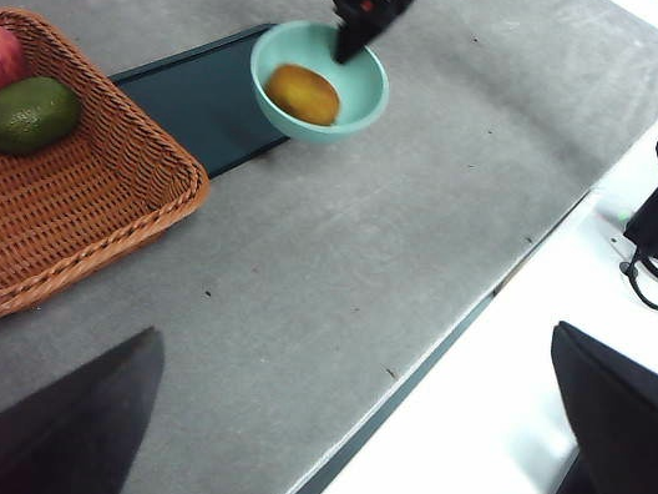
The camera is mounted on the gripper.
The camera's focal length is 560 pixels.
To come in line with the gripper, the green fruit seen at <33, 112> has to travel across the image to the right.
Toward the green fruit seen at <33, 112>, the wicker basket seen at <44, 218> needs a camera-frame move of 1.3 centimetres to the left, 8.6 centimetres up and 0.8 centimetres forward.
